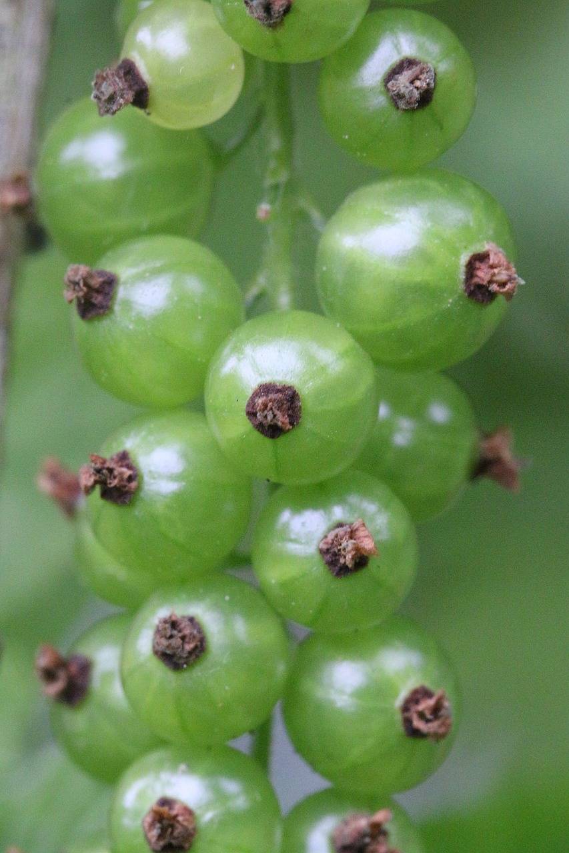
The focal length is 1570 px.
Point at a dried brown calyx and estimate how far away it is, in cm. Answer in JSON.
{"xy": [63, 676], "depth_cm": 7.7}
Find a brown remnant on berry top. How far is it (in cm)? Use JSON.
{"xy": [498, 459], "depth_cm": 7.9}
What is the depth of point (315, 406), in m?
0.066
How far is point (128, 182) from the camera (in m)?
0.075
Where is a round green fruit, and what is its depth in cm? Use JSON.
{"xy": [417, 270], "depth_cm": 6.8}
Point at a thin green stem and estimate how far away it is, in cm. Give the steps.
Pixel: (279, 195)
Endpoints: (277, 310), (279, 64)
Span in the image = sqrt((279 - 277)^2 + (310 - 64)^2) = 246 px
Real span: about 1.2 cm
Distance from the camera = focal length * real span / span in the image = 1570 * 1.2 / 246 = 7.7 cm
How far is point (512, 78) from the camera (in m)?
0.090
